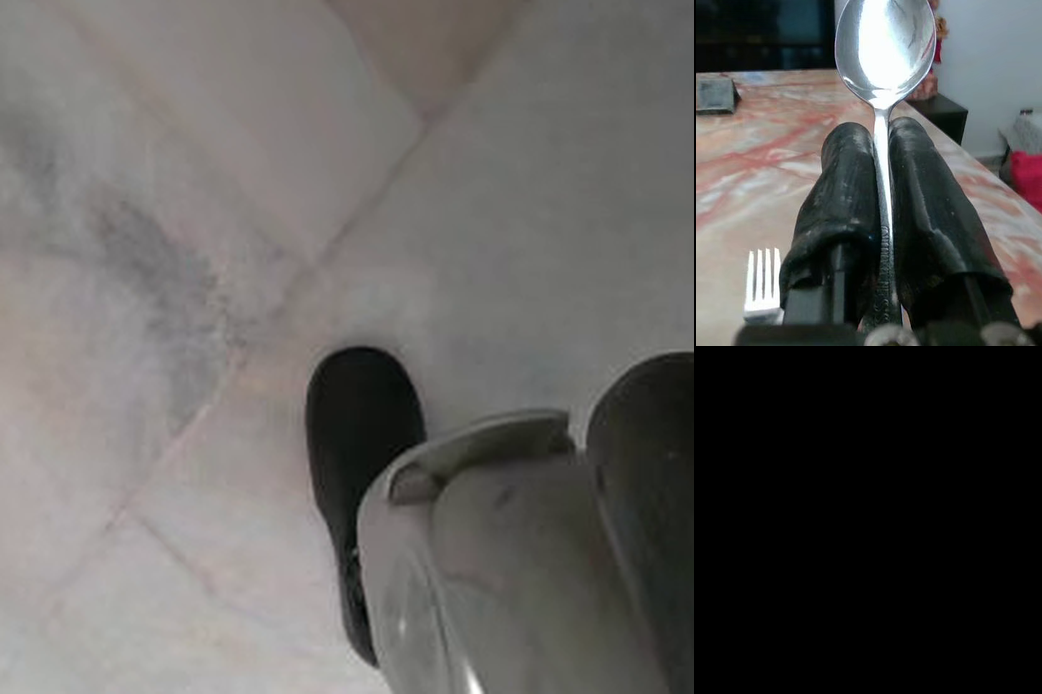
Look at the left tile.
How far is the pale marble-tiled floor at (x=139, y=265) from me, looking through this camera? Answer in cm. 56.6 cm
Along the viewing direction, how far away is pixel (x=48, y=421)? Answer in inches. 22.3 in
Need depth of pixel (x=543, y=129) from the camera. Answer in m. 0.572 m
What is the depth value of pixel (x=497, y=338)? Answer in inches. 22.7 in
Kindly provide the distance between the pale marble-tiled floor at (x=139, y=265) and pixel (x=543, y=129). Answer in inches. 9.1 in
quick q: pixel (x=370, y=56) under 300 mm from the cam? no
